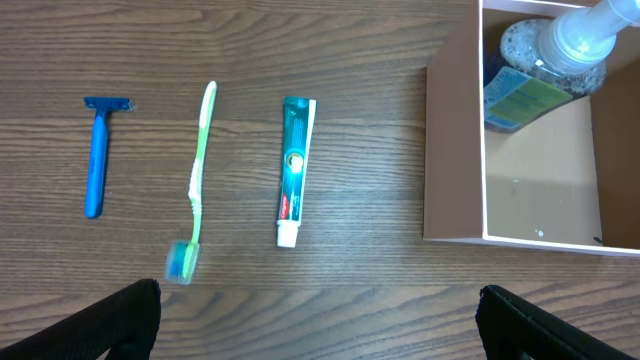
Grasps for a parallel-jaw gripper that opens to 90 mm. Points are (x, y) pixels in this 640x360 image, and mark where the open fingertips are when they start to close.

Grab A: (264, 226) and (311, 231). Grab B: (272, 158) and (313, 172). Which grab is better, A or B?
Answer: B

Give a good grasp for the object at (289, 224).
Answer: [[270, 168], [316, 170]]

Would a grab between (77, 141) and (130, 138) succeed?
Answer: Yes

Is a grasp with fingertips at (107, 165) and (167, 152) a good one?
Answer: No

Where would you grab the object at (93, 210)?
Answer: [[82, 158], [121, 154]]

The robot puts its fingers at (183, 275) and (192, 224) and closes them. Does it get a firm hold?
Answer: No

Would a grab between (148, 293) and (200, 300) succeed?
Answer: No

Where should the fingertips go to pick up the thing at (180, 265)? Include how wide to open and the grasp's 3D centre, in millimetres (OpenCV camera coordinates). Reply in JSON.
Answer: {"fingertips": [[158, 256], [208, 265]], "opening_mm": 45, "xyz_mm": [-121, 71, 286]}

